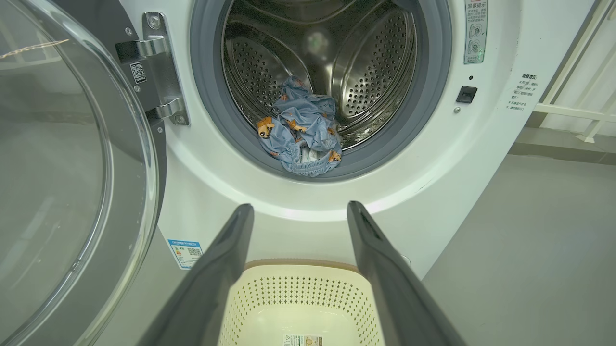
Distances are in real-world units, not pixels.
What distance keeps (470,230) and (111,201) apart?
822mm

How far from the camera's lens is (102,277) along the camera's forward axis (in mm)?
183

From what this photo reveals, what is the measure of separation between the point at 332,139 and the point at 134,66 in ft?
0.896

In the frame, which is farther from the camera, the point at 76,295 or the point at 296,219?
the point at 296,219

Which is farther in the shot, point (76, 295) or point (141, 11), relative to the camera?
point (141, 11)

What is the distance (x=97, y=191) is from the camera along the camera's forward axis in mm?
211

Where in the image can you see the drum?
[375,62]

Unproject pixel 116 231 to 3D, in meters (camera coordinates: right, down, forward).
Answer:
(-0.169, 0.057, 0.207)

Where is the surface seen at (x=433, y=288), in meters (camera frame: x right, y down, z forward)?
(0.292, 0.272, 0.527)

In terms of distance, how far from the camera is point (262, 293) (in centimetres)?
46.9

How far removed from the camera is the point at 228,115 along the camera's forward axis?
0.318m

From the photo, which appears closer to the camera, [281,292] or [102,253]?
[102,253]

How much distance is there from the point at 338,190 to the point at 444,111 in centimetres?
19.2

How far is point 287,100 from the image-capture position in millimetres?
453

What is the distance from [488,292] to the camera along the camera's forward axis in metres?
0.525

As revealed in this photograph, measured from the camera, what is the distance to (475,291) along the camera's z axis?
0.525 metres

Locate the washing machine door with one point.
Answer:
(72, 168)

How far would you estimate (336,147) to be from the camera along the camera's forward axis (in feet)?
1.273

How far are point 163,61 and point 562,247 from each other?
3.383ft
